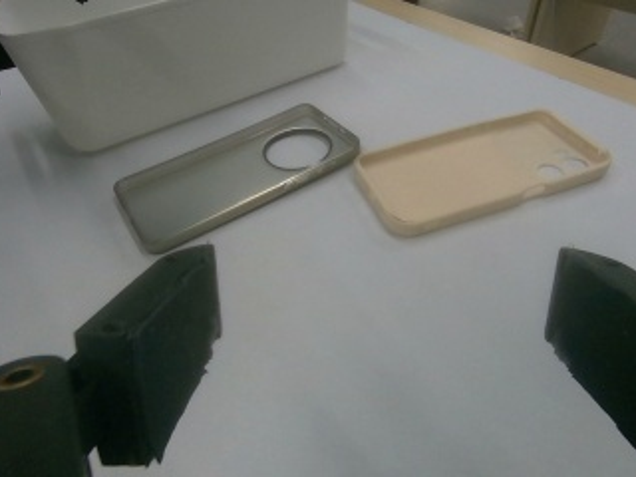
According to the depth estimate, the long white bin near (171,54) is 333 millimetres from the camera.
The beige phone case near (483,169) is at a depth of 302 millimetres.
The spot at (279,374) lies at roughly 209 millimetres from the camera.
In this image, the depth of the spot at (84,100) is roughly 319 millimetres.
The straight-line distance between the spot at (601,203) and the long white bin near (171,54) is 324 millimetres.
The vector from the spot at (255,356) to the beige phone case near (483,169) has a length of 203 millimetres.
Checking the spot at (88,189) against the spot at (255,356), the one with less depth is the spot at (255,356).
